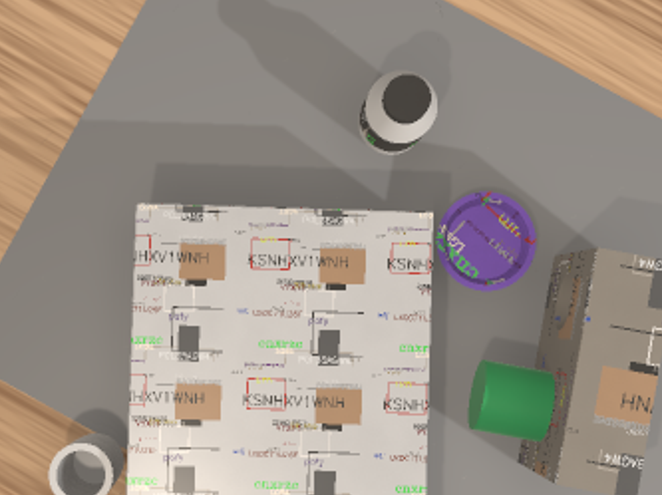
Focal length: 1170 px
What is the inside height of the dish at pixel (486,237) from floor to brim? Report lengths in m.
0.01
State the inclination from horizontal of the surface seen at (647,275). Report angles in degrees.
0
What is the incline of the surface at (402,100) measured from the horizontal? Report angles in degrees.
0
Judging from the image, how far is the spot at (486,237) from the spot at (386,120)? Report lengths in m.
0.13
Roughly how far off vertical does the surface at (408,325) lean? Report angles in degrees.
90
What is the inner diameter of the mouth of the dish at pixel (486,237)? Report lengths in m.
0.06
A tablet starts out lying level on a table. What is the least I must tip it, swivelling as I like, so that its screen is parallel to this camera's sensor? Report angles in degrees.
5
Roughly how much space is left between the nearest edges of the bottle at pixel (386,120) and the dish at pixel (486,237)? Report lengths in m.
0.05
